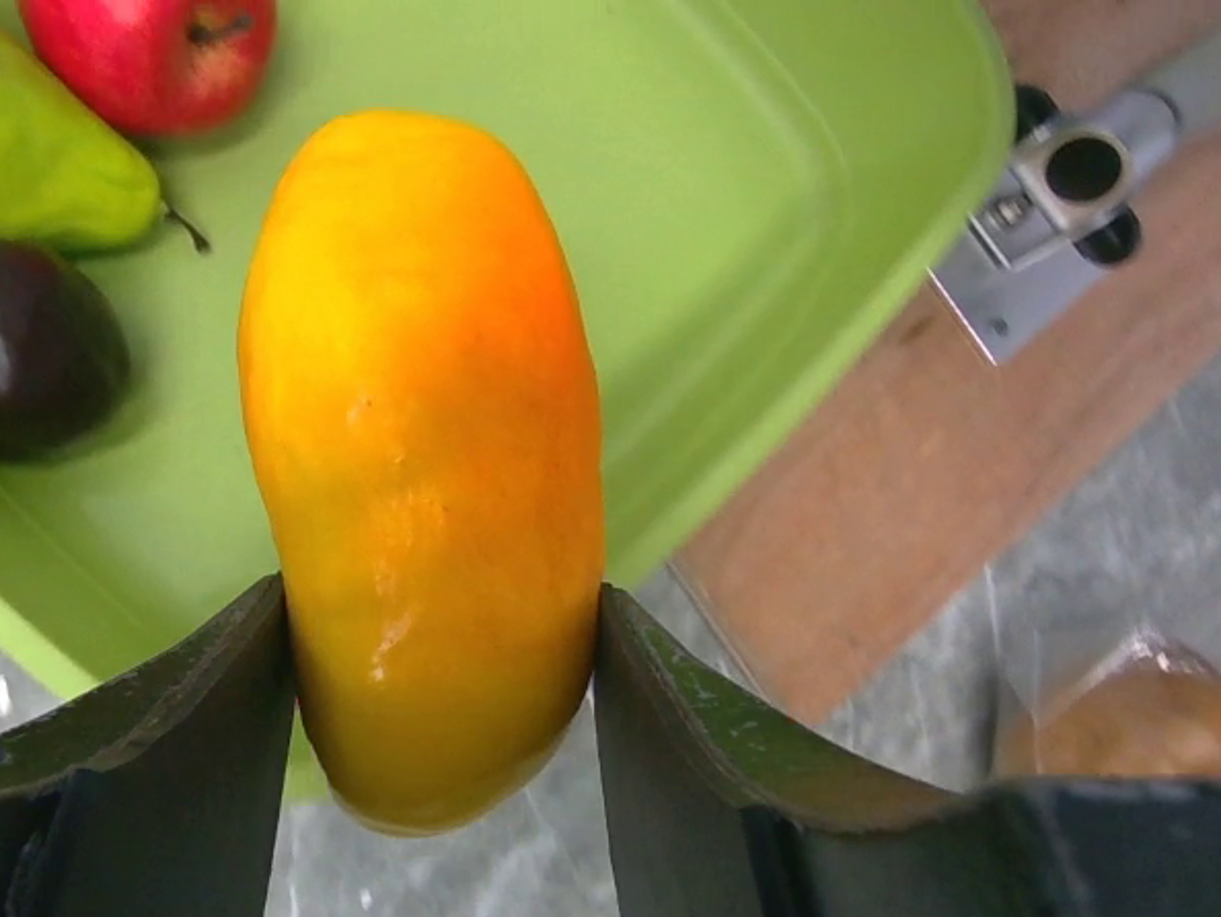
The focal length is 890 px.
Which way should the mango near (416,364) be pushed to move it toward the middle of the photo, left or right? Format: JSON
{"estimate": "right"}
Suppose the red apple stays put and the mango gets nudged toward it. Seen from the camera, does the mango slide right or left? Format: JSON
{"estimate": "left"}
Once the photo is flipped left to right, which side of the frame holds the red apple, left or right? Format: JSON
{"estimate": "right"}
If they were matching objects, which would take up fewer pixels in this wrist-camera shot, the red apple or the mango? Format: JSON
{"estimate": "the red apple"}
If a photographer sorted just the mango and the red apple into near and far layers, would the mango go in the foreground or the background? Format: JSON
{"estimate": "the foreground"}
